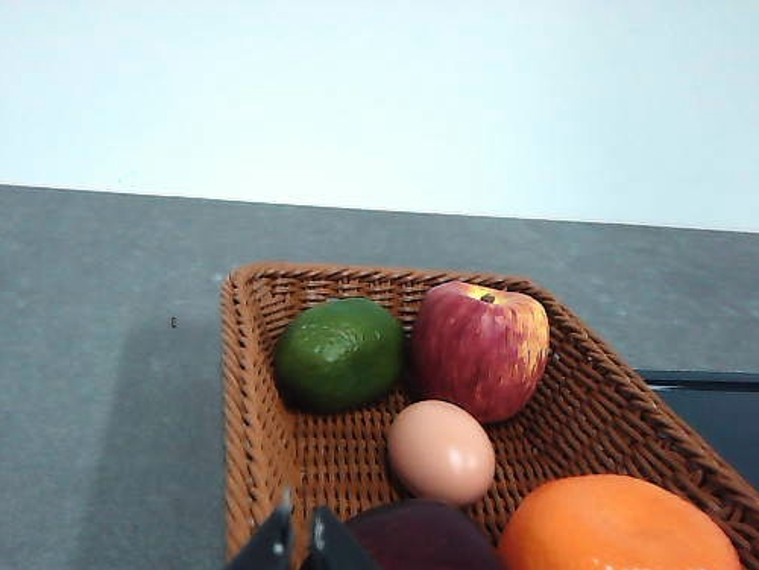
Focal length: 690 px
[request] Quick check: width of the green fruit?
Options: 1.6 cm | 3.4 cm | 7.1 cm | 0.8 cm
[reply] 7.1 cm
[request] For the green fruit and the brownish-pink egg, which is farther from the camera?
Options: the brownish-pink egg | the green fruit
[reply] the green fruit
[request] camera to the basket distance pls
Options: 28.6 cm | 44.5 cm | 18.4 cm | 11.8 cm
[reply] 28.6 cm
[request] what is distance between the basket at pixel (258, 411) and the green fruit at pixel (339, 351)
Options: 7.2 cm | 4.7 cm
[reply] 7.2 cm
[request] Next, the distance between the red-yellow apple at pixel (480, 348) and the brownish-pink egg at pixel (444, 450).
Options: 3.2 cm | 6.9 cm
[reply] 6.9 cm
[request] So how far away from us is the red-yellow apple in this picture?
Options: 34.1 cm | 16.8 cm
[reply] 34.1 cm
